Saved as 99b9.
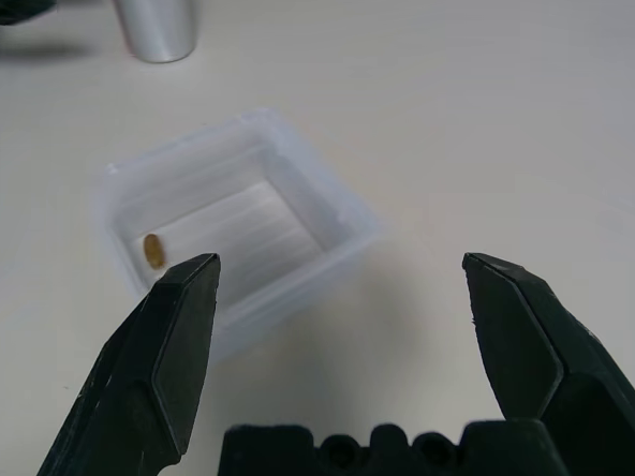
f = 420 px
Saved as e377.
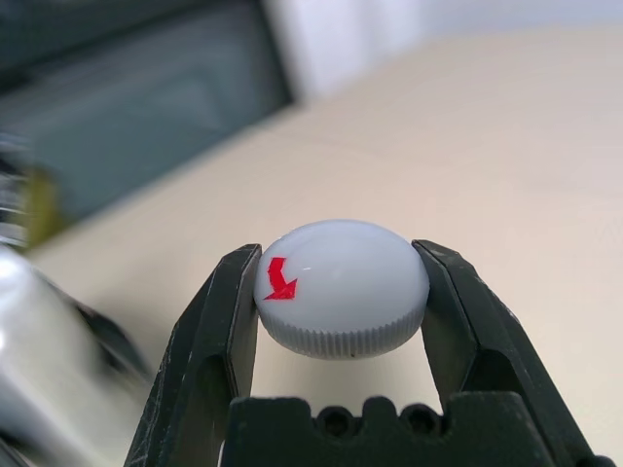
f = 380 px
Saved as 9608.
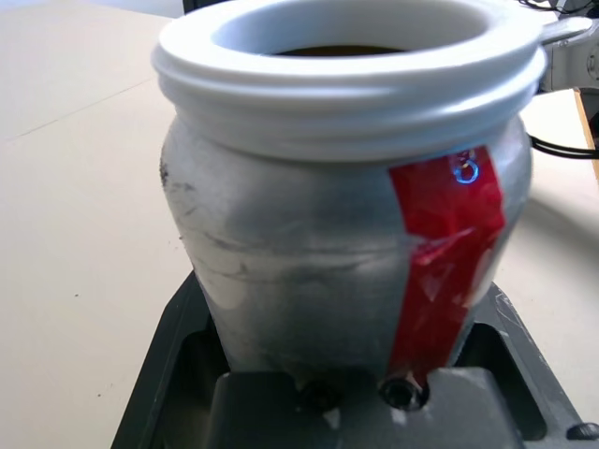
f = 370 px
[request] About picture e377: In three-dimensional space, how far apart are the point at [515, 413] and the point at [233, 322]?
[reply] about 2.3 inches
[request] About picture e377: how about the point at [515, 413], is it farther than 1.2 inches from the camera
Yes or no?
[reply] yes
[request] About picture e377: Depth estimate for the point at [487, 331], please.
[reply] about 3.3 inches
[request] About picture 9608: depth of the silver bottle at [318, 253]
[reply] about 2.2 inches
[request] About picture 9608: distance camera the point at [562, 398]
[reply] about 2.5 inches
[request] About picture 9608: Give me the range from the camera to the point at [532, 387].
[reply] about 2.6 inches
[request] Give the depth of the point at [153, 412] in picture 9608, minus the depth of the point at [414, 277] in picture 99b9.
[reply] -7.0 inches
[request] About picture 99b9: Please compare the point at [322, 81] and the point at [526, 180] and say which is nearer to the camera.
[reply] the point at [526, 180]
